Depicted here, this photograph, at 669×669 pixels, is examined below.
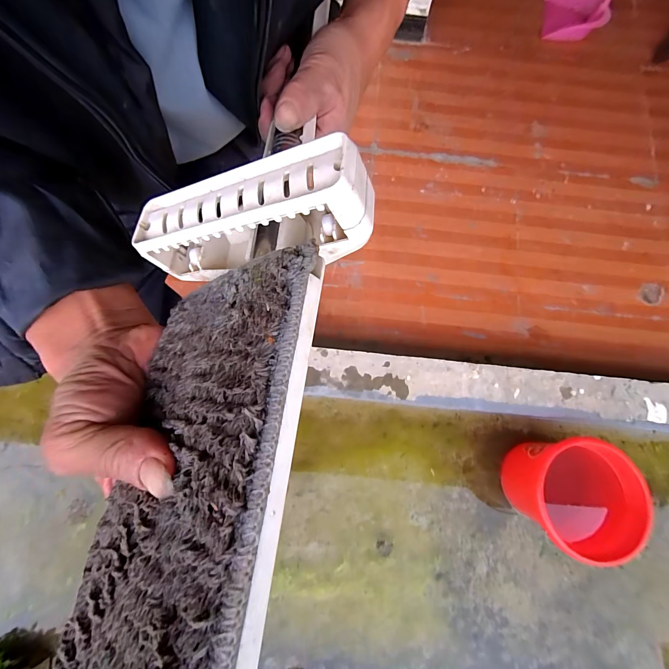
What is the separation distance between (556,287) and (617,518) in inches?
29.92

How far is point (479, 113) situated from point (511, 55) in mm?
329

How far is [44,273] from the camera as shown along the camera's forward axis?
0.19m

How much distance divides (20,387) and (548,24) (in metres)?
2.63

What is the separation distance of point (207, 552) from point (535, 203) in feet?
5.16

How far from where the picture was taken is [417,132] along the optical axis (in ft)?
4.54

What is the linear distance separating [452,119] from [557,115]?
438mm

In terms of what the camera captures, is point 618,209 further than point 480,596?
Yes

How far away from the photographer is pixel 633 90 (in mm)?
1425

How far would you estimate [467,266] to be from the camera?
127.3 centimetres

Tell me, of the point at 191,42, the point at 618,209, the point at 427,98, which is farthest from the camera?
the point at 427,98

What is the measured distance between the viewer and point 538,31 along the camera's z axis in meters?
1.50

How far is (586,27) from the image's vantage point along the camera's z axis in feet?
4.72

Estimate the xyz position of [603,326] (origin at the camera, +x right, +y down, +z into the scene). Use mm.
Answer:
(985, -27, 1194)

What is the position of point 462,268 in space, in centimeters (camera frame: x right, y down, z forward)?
(50.3, -25.5, 127.7)

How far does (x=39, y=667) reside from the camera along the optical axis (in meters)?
0.88

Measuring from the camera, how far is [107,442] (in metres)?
0.14

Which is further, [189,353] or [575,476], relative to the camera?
[575,476]

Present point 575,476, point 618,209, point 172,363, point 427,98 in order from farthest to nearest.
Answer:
point 427,98 → point 618,209 → point 575,476 → point 172,363

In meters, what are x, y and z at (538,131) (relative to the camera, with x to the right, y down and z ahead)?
(0.856, -0.848, 1.370)

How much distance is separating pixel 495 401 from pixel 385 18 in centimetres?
93.0

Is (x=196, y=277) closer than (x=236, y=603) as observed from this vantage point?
No

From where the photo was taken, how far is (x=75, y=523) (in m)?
1.00
